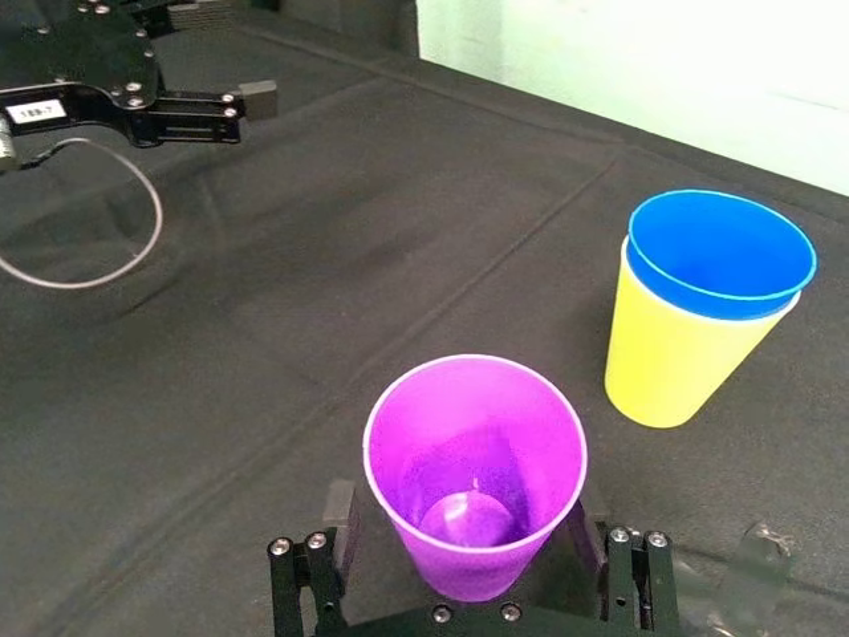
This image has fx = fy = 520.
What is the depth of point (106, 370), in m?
0.280
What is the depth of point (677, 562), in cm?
20.3
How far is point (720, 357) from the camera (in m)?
0.195
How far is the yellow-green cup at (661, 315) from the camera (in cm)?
21.7
